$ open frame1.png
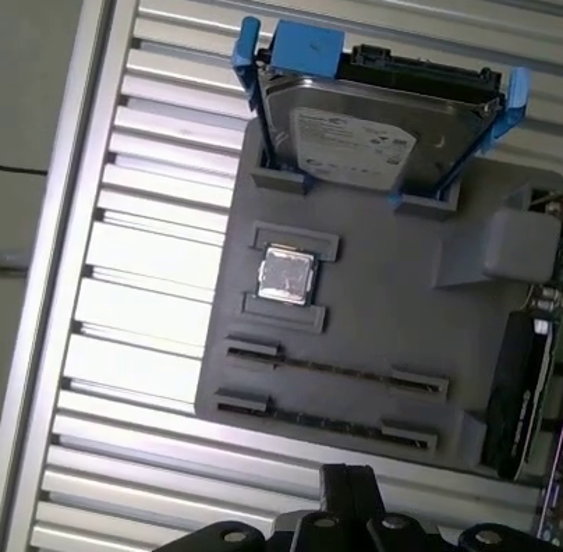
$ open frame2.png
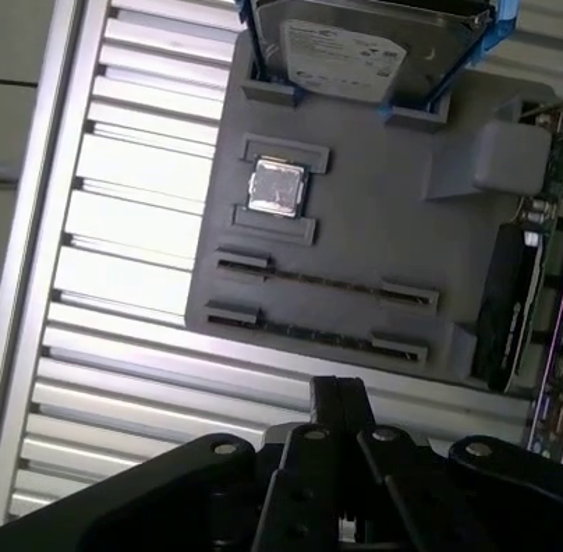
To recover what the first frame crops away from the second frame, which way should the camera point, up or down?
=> Down
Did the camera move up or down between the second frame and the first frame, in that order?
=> Up
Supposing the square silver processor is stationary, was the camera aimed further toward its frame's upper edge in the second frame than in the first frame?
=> No
